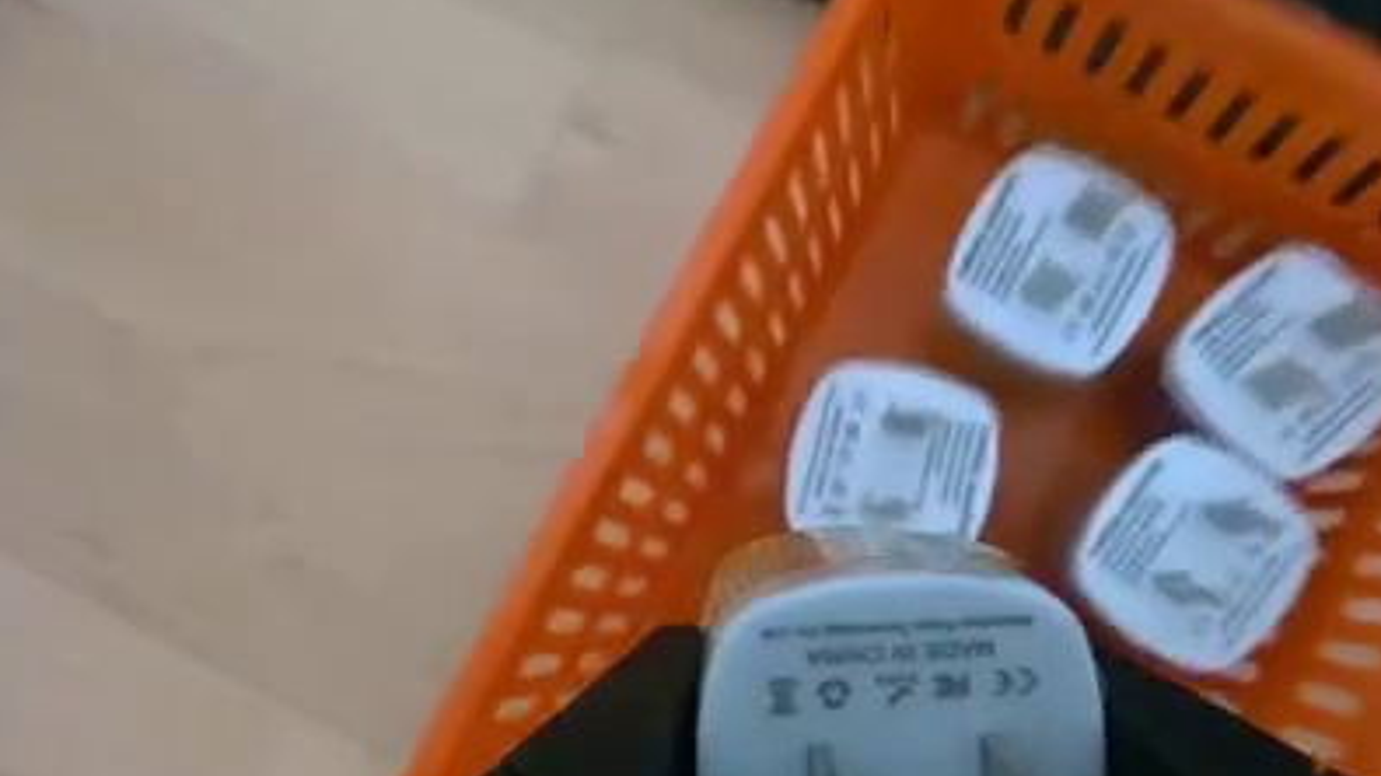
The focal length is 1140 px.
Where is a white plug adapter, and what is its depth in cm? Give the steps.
Pixel: (900, 683)
Edges: (700, 753), (1103, 753)
Apparent size = 1103 - 700 = 403 px
Physical size ≈ 3.0 cm
Distance = focal length × physical size / apparent size = 1140 × 3.0 / 403 = 8.5 cm
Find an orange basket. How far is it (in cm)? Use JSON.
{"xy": [725, 368], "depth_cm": 17.0}
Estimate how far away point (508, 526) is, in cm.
20.3
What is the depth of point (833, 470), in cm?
16.7
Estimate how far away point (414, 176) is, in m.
0.21
